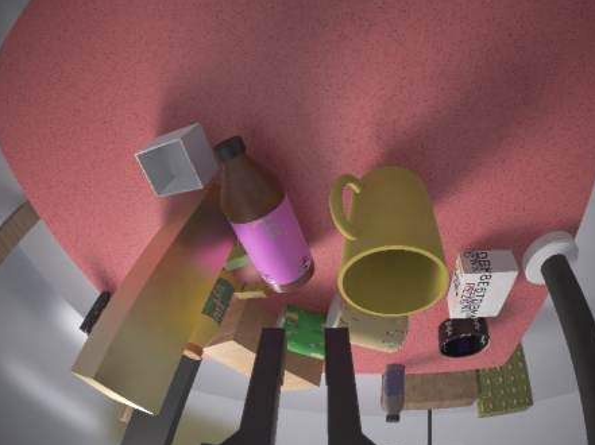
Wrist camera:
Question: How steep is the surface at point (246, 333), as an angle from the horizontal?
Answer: 90°.

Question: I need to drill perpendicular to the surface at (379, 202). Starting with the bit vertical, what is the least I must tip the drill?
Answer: 89°.

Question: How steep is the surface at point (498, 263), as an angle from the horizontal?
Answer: 90°.

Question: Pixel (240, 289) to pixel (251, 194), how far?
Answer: 0.239 m.

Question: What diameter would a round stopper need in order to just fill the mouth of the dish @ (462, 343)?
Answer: 0.087 m.

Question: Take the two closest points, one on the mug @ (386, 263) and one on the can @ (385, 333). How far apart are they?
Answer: 0.108 m.

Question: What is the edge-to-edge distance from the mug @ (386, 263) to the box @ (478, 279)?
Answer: 0.078 m.

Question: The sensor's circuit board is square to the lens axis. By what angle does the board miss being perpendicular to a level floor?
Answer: 48°.

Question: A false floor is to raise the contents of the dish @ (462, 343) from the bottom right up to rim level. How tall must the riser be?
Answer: 0.034 m.

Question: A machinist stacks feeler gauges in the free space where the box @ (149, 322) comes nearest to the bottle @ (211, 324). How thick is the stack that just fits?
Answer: 0.051 m.

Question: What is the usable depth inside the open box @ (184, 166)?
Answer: 0.040 m.

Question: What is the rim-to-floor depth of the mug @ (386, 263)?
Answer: 0.115 m.

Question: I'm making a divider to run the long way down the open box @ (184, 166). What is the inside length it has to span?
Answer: 0.069 m.

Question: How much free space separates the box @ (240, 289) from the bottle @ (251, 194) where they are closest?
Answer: 0.068 m.

